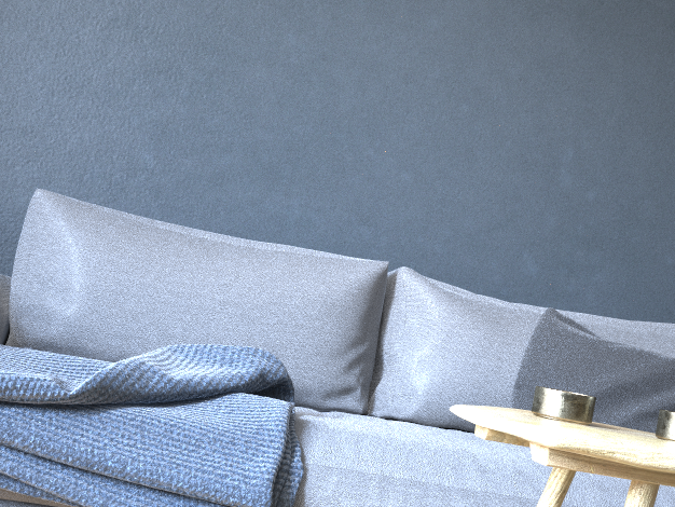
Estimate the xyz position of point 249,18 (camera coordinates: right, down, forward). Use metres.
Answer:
(-0.23, -0.62, 2.60)

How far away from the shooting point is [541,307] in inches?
96.7

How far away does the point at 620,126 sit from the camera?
9.15 ft

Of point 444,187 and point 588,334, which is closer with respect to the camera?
point 588,334

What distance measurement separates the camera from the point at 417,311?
2316mm

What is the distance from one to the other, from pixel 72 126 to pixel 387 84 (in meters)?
0.85

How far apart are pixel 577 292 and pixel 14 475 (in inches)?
69.1

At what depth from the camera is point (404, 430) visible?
198 cm

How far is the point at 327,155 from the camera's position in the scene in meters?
2.63

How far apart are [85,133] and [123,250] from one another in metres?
0.50

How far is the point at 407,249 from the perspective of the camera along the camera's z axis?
2653 millimetres

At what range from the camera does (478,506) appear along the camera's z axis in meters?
1.68

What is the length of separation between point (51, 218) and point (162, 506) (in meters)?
0.89

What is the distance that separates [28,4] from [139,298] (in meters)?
0.90

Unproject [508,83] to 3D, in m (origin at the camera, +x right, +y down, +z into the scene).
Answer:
(0.48, -0.48, 2.73)

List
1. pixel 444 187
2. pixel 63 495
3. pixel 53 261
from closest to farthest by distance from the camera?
pixel 63 495, pixel 53 261, pixel 444 187

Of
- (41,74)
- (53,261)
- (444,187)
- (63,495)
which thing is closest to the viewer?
(63,495)

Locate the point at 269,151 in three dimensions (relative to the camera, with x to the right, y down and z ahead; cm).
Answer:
(-18, -27, 260)

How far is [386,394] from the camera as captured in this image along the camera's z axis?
232 centimetres

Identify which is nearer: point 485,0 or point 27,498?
point 27,498

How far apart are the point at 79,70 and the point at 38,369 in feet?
3.53

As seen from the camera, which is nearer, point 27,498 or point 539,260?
point 27,498

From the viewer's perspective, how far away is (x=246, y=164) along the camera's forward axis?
2583mm
